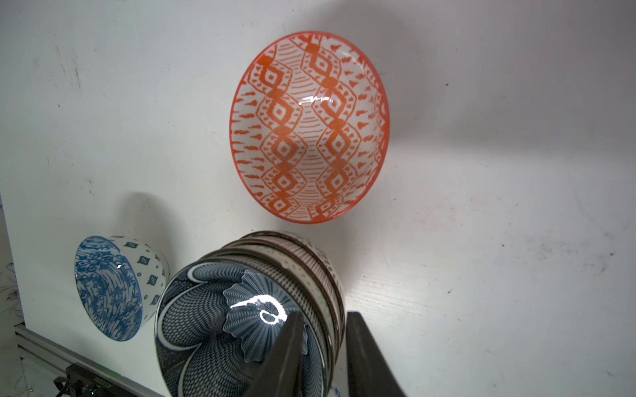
**Question:** In the wrist view, how should the gripper be shifted to sit in line with the orange geometric bowl at pixel 310,114 (cm)?
**Answer:** Needs 0.9cm left and 6.1cm up to point at the orange geometric bowl at pixel 310,114.

**Question:** How much does the wrist need to advance for the fingertips to be even with the orange geometric bowl at pixel 310,114 (cm)?
**Answer:** Close to 13.9cm.

